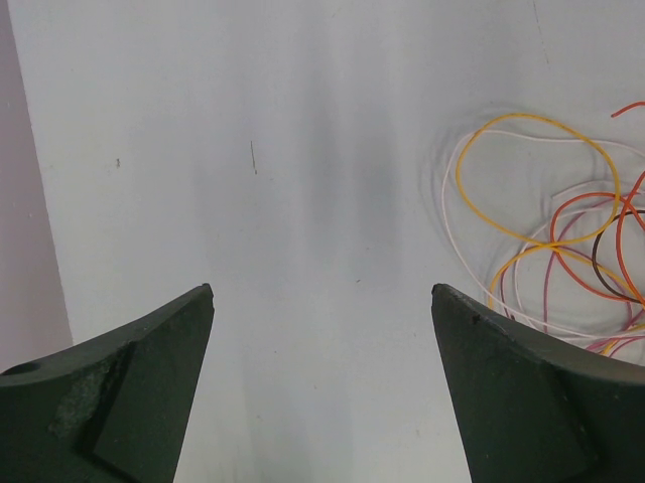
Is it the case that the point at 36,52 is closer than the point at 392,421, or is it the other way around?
the point at 392,421

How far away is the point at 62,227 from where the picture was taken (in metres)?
0.393

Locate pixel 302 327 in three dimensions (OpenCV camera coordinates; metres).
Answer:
(-0.018, 0.066, 0.315)

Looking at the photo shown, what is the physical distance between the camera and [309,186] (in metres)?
0.293

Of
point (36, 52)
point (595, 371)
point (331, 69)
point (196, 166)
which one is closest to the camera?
point (595, 371)

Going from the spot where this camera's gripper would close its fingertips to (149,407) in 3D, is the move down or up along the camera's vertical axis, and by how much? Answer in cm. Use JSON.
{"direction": "down", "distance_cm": 2.2}

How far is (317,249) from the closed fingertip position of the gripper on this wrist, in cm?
15.1

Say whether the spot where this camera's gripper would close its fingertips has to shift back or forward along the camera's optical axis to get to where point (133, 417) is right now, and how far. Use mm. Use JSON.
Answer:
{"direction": "back", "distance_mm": 62}

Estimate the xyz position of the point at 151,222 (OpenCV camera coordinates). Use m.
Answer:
(-0.156, -0.020, 0.352)

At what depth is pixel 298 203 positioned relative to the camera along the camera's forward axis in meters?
0.299

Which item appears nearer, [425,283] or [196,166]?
[425,283]

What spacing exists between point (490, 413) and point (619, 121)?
21.0 centimetres

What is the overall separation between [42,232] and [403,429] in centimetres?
40.1

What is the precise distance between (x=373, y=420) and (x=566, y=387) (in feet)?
0.875

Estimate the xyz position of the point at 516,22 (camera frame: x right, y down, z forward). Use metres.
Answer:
(0.113, -0.132, 0.232)

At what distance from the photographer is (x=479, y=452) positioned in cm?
10.5

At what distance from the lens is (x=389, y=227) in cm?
27.8

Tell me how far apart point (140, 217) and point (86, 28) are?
17.1 cm

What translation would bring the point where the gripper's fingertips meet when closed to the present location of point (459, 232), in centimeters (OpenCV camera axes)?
(9.1, -2.6, 11.3)

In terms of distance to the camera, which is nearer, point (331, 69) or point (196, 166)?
point (331, 69)

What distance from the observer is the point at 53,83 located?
366 millimetres

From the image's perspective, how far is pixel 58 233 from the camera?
396 millimetres

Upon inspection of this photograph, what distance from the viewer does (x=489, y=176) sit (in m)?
0.250

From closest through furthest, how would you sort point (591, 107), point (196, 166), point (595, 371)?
point (595, 371), point (591, 107), point (196, 166)

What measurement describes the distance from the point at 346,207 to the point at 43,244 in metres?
0.335

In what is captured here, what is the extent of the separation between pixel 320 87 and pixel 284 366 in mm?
222

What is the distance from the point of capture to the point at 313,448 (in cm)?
33.2
